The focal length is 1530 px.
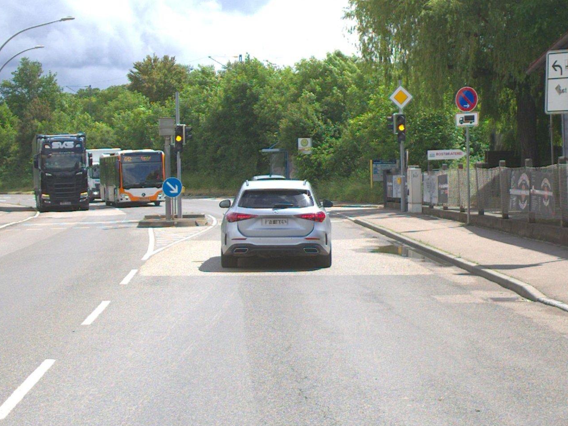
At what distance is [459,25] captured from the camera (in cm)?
5257

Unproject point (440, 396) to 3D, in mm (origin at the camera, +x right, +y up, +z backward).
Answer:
(1106, -1289, -10815)

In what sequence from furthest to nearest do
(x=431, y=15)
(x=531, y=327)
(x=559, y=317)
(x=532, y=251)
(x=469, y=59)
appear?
(x=469, y=59) > (x=431, y=15) > (x=532, y=251) > (x=559, y=317) > (x=531, y=327)

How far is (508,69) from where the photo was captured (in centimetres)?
5318

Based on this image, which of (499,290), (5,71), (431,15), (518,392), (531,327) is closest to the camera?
(518,392)

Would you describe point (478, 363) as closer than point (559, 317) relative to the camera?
Yes

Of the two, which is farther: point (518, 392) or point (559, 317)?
point (559, 317)

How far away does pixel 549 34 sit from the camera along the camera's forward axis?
5255 cm

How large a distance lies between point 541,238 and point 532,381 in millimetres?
18987

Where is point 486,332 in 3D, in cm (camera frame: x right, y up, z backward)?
(206, -120, -1559)

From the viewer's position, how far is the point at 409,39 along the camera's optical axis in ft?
177

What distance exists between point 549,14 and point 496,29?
6.18ft

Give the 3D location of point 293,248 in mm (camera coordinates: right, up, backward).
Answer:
(148, -552, -23660)

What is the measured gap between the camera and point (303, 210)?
2380 cm

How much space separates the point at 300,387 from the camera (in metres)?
11.2

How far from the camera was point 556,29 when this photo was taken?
53.3m

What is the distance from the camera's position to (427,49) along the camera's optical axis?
2095 inches

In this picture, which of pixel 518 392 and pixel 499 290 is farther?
pixel 499 290

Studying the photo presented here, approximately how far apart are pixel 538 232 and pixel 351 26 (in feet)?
86.4

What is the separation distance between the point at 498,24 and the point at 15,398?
4436 centimetres

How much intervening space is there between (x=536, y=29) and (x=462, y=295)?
3456cm

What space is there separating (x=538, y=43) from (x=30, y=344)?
42.1m

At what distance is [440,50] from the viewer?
5257 centimetres
